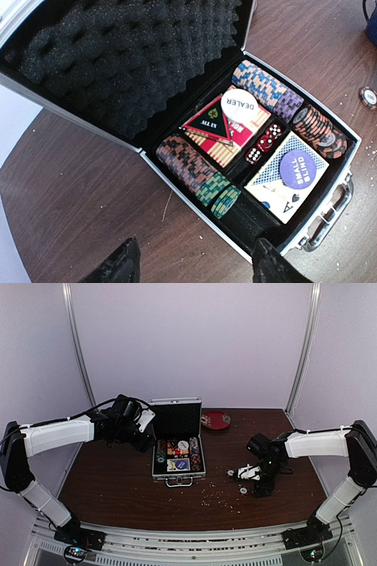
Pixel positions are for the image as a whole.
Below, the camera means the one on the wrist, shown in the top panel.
Is the blue deck near 277,189 sitting left or right of the fingertips?
Options: left | right
right
what depth is the blue deck near 277,189 at
Options: 115 millimetres | 370 millimetres | 206 millimetres
206 millimetres
How much should the end effector move right or left, up or down, and forward or back to get to the red deck near 235,139?
Options: left by 48 millimetres, then up by 0 millimetres, then forward by 153 millimetres | right by 48 millimetres, then up by 0 millimetres, then forward by 153 millimetres
right by 48 millimetres, then up by 0 millimetres, then forward by 153 millimetres
